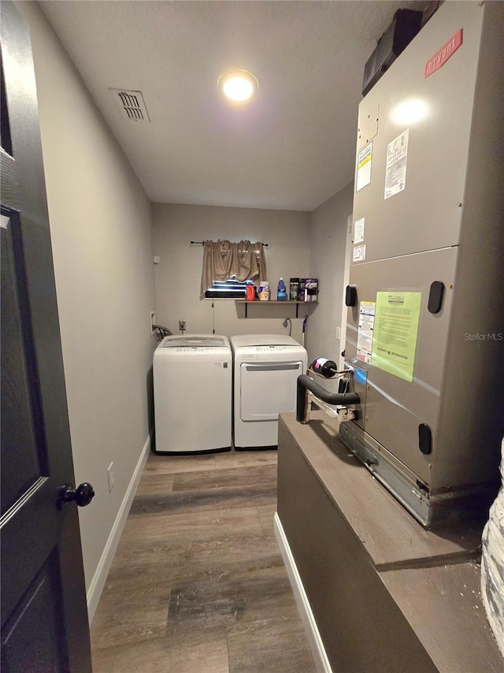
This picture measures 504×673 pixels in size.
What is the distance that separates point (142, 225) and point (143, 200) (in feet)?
0.91

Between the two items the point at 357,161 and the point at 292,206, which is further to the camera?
the point at 292,206

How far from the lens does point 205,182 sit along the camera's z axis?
93.4 inches

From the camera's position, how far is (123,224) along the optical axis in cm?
185

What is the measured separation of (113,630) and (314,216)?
3.55 m

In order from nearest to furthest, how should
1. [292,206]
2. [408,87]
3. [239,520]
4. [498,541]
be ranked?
[498,541] < [408,87] < [239,520] < [292,206]

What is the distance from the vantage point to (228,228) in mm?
3088

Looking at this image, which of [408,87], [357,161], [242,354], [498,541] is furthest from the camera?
[242,354]

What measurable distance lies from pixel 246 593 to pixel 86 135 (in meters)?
2.32

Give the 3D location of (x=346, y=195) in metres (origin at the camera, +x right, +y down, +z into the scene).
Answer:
(0.83, -1.22, 2.35)

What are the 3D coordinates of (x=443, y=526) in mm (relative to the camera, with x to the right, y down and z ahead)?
(523, 517, 737)

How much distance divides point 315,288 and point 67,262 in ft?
8.01

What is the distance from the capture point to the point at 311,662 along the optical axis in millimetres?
1074

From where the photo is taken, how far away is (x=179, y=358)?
7.66ft

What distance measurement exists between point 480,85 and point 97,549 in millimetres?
2139

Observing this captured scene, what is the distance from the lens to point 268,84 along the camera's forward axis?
1.24 metres

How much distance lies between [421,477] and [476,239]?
63 centimetres

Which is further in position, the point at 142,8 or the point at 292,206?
the point at 292,206

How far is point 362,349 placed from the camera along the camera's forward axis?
103 cm

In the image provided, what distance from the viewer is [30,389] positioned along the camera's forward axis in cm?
60

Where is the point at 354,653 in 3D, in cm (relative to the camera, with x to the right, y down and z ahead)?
(29, 90, 77)

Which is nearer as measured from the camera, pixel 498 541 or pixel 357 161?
pixel 498 541

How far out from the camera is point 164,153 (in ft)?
6.12
